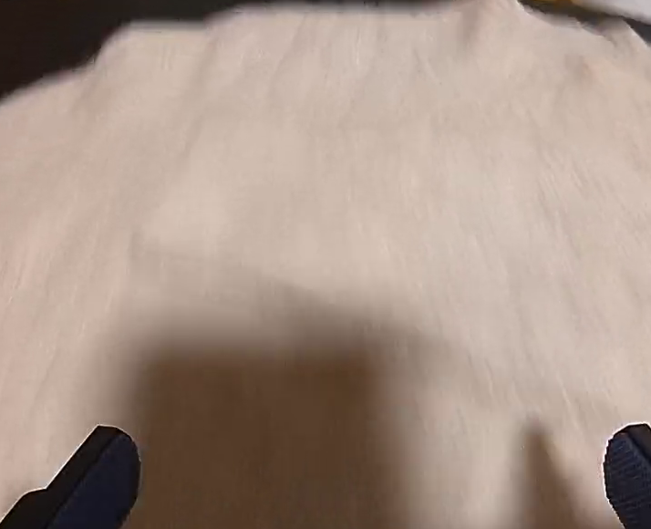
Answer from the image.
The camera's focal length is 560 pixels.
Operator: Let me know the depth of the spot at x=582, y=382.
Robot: Approx. 13.9 cm
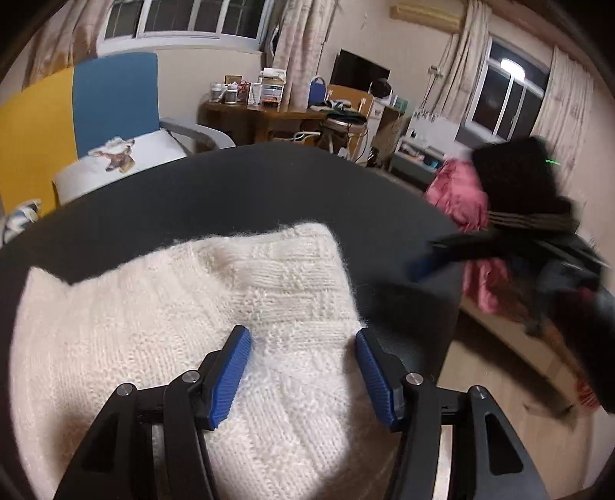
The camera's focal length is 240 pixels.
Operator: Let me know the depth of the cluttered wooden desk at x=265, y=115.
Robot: Approx. 90.9 cm
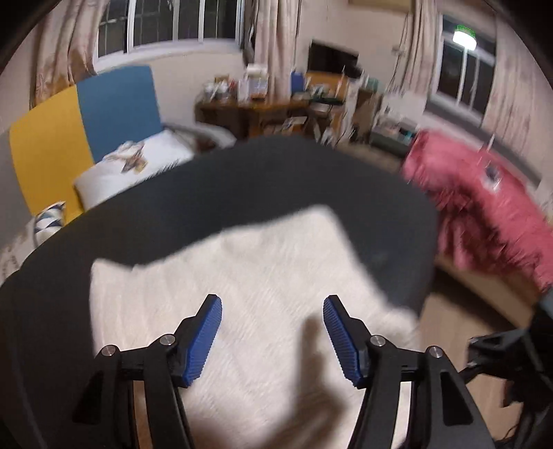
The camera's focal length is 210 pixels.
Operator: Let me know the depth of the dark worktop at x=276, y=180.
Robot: Approx. 41.2 cm
